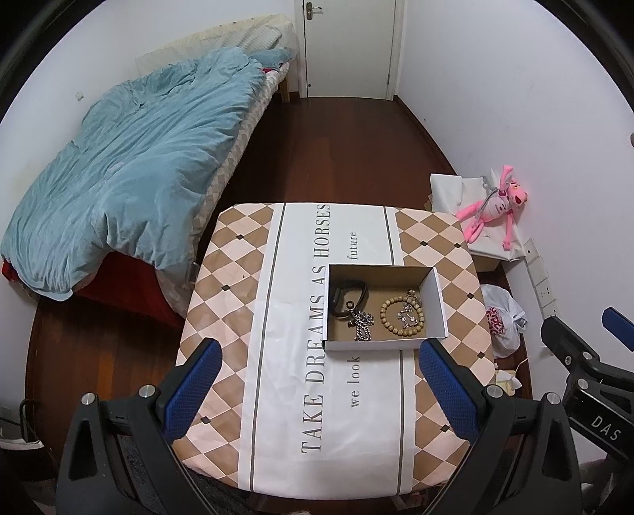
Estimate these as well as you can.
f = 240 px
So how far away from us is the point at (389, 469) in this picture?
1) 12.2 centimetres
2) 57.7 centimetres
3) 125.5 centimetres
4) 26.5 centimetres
4
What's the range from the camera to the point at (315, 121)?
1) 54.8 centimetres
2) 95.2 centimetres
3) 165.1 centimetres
3
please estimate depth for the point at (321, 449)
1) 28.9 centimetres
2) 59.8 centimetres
1
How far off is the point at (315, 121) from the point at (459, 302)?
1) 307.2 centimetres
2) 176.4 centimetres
2
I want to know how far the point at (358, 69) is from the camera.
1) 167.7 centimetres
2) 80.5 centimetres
1
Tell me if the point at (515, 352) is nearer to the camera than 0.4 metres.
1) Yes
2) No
2
